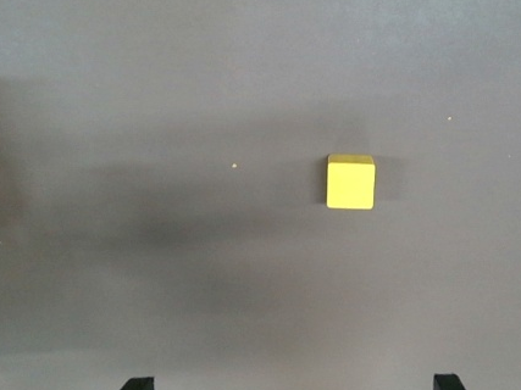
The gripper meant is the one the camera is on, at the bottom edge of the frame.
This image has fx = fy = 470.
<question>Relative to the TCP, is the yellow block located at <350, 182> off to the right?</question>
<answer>Yes</answer>
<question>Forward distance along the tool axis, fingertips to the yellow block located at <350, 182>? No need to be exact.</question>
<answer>~34 centimetres</answer>
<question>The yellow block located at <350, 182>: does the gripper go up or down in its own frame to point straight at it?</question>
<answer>Up</answer>
